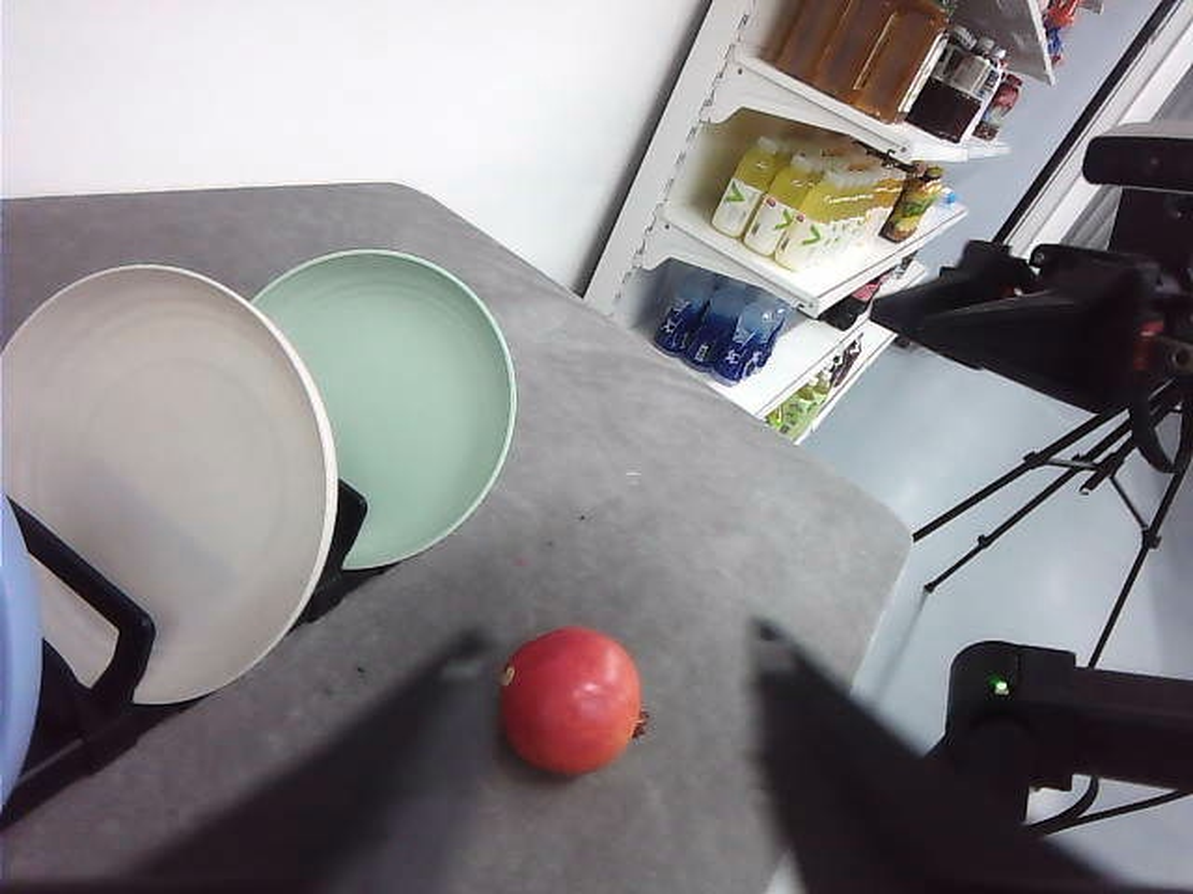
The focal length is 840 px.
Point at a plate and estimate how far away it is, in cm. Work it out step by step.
Pixel: (403, 349)
Endpoints: (354, 249), (451, 529)
Apparent size = √((451 − 354)² + (529 − 249)²) = 296 px
True size ≈ 19.2 cm
Depth = focal length × true size / apparent size = 840 × 19.2 / 296 = 54.5 cm
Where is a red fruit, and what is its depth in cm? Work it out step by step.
Pixel: (573, 716)
Endpoints: (573, 628), (573, 773)
Apparent size = 773 − 628 = 145 px
True size ≈ 7.8 cm
Depth = focal length × true size / apparent size = 840 × 7.8 / 145 = 45.2 cm
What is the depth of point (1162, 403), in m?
0.35
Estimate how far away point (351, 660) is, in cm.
49.6
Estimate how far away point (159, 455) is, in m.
0.43
